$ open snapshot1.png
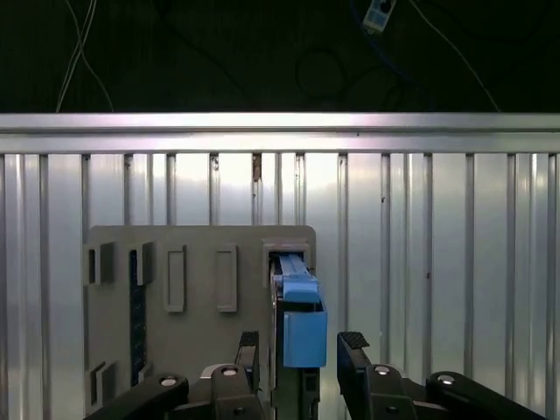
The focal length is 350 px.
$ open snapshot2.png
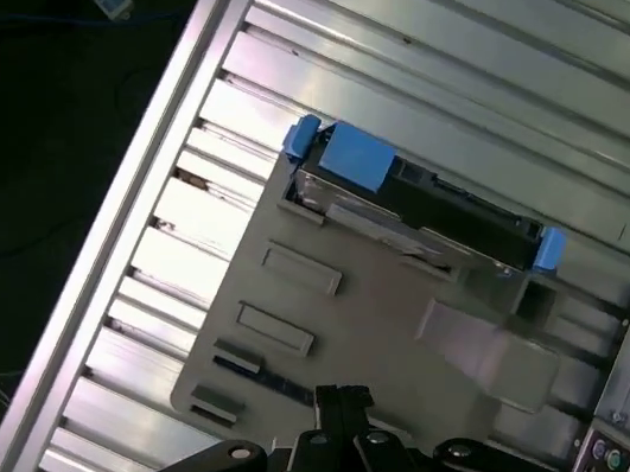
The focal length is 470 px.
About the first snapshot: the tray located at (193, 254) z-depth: 12.3 in
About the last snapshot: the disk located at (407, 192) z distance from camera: 7.5 in
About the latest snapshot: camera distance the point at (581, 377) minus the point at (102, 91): -32.2 in
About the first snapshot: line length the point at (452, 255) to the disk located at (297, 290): 8.8 in
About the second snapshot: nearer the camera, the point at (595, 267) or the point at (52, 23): the point at (595, 267)
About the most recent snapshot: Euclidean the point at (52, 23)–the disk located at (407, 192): 49.8 in
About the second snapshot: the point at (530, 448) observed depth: 13.6 in
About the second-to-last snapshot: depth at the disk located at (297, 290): 6.3 in
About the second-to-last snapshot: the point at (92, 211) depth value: 12.7 in
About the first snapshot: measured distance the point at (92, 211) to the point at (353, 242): 9.6 in
